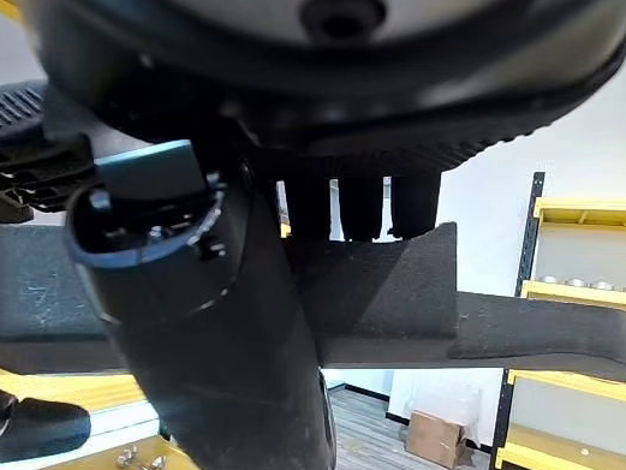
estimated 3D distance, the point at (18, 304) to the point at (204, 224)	0.071 meters.
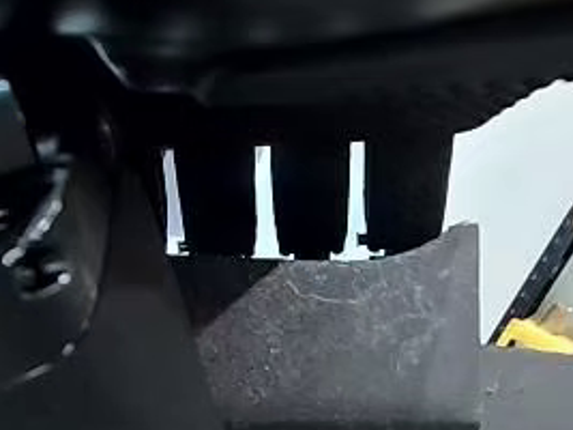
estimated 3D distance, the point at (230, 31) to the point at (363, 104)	0.020 meters.
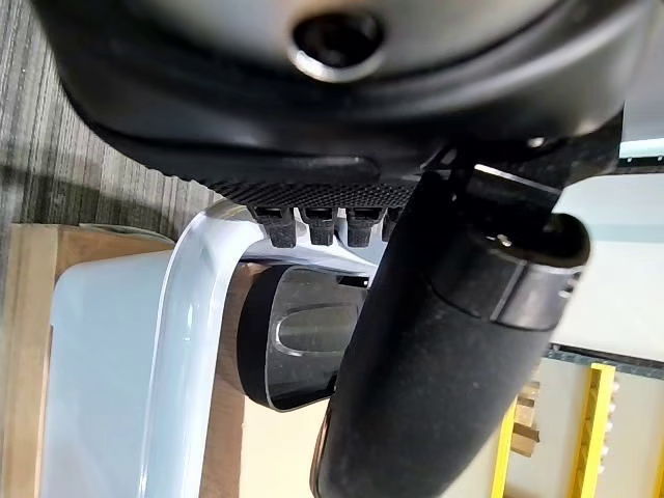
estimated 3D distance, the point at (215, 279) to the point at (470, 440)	0.124 meters.
